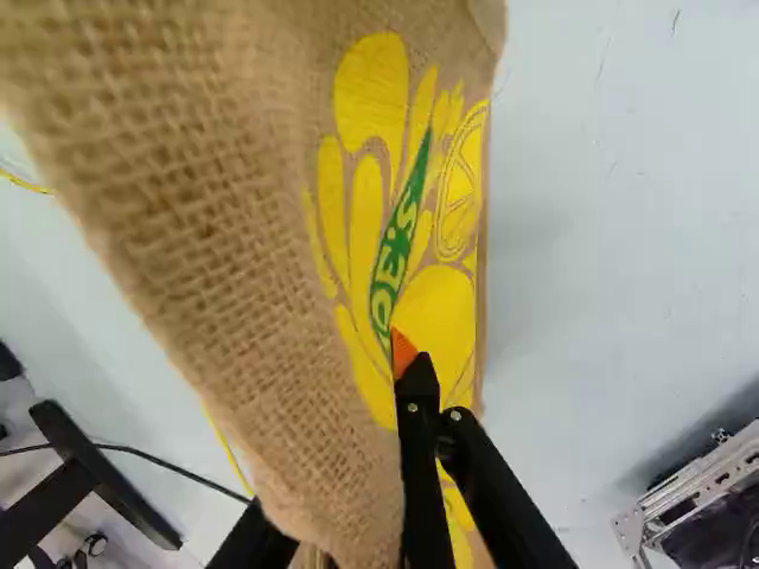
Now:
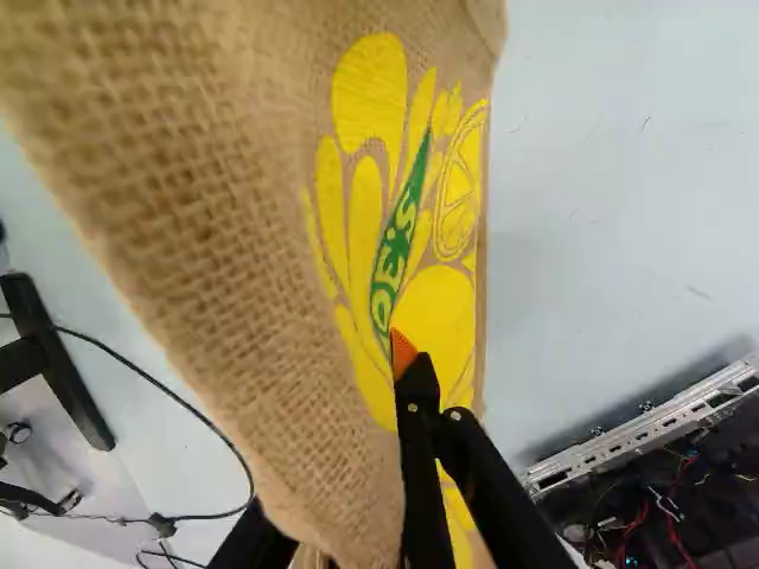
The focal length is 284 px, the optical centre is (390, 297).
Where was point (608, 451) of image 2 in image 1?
[744, 462]
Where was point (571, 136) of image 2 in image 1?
[577, 78]
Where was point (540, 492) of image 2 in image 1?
[665, 530]
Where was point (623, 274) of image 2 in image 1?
[703, 232]
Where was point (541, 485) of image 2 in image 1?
[664, 521]
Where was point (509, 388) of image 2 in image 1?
[588, 407]
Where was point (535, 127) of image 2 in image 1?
[525, 83]
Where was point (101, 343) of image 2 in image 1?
[138, 451]
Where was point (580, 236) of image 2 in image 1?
[629, 200]
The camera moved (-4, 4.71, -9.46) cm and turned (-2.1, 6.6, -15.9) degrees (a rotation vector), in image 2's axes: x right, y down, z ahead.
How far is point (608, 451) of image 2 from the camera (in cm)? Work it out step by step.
Same point in image 1: (744, 462)
Lens distortion: too large to triangulate
Depth by eye ≈ 52.7 cm
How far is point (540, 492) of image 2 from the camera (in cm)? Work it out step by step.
Same point in image 1: (665, 530)
Lens distortion: too large to triangulate
Depth by eye ≈ 56.7 cm
